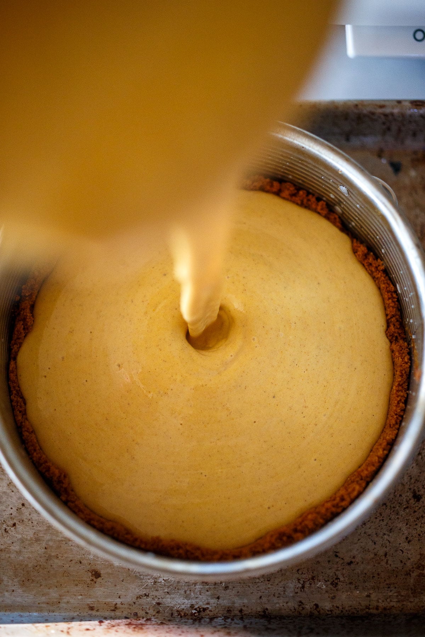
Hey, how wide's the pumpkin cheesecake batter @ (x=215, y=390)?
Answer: 206 millimeters.
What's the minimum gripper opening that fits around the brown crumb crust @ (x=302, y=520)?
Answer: 209 millimeters.
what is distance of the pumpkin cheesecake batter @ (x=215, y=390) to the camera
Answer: 439 millimeters.
